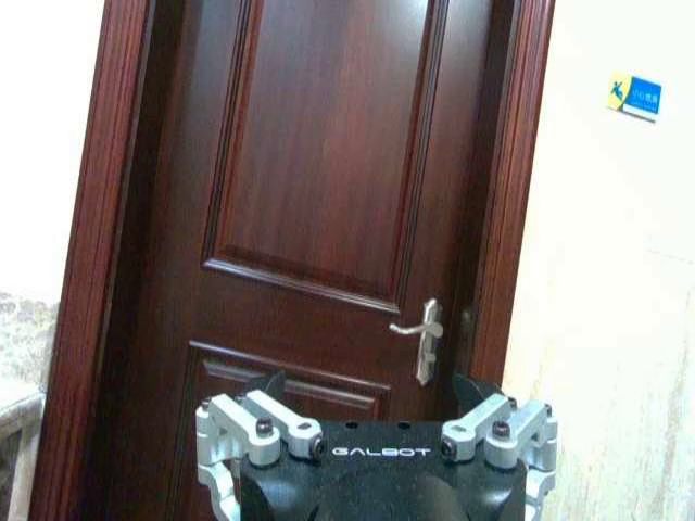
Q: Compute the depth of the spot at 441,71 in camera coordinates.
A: approx. 82.5 cm
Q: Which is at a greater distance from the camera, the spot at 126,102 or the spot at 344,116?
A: the spot at 344,116
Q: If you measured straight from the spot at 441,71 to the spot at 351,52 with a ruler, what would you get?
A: approx. 21.1 cm
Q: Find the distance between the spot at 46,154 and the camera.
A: approx. 66.4 cm
